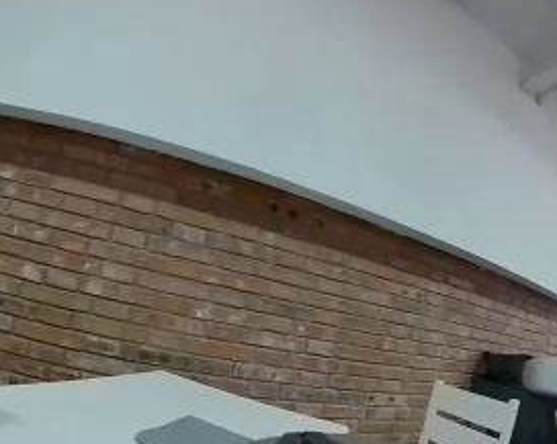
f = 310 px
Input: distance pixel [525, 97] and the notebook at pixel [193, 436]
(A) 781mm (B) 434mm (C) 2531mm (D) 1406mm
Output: C
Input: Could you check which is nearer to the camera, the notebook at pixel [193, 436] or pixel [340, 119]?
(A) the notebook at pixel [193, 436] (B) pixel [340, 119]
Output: A
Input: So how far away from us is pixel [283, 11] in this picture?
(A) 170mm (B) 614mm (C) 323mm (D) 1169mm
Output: D
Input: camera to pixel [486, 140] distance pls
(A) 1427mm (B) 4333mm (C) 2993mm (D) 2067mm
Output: A
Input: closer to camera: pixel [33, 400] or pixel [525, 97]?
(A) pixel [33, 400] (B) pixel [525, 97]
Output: A
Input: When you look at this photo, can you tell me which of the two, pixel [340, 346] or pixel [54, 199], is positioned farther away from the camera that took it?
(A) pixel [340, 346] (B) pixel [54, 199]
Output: A
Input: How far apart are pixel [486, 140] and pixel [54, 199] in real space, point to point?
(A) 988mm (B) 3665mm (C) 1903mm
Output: C
